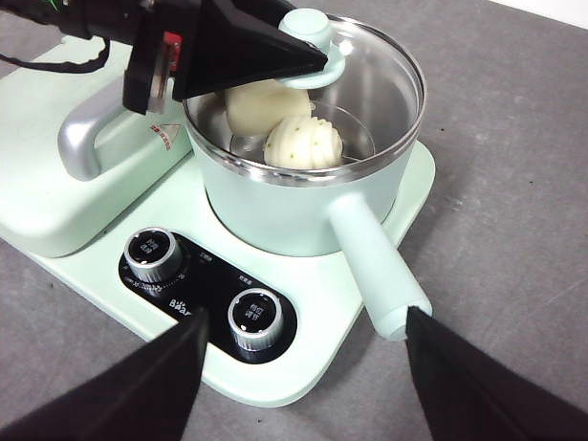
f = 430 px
viewer distance to the point at x=521, y=46:
54.7 centimetres
the point at x=403, y=160 range from camera:
26.8 centimetres
distance the point at x=40, y=212 to the point at x=521, y=46:
56.9 centimetres
depth reading for the point at x=40, y=212:
28.8 centimetres
depth to the point at x=542, y=201:
40.2 centimetres
the point at x=261, y=195 range from camera:
25.4 centimetres
